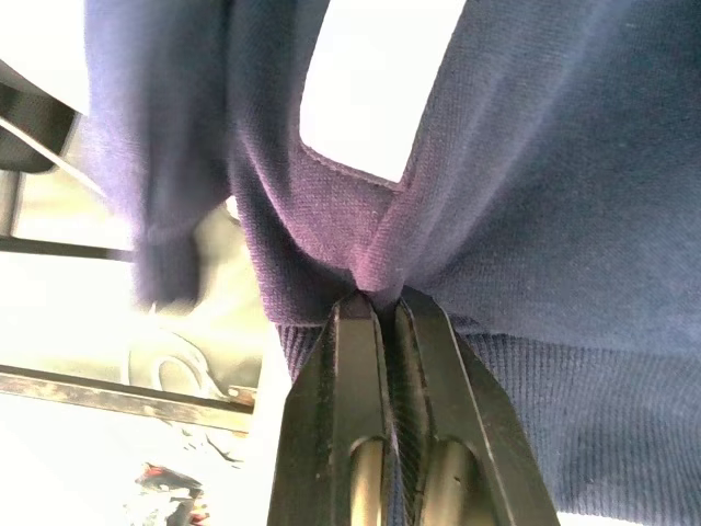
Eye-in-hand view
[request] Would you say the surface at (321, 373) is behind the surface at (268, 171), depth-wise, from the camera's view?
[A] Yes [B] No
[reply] B
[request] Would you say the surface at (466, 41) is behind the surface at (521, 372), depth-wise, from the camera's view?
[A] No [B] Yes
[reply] A
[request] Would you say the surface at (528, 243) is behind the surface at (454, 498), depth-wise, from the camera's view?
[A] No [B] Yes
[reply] B
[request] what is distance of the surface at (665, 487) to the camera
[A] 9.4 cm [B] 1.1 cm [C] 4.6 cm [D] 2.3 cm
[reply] A
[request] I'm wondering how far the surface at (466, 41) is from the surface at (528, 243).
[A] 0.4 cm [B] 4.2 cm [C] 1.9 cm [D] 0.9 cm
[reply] B
